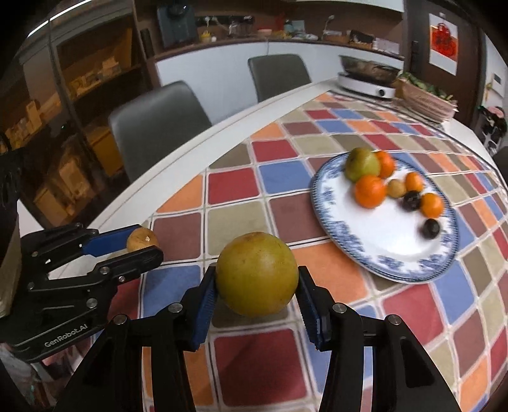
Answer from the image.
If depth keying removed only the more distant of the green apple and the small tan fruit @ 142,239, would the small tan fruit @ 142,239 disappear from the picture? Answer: no
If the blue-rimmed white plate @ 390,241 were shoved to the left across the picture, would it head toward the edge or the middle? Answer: the middle
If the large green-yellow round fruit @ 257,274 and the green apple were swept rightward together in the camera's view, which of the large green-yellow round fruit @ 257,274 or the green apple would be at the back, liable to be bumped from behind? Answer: the large green-yellow round fruit
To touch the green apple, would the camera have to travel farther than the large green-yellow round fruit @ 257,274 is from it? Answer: yes
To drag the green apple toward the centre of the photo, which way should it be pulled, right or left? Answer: left
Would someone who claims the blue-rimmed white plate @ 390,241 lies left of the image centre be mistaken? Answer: yes
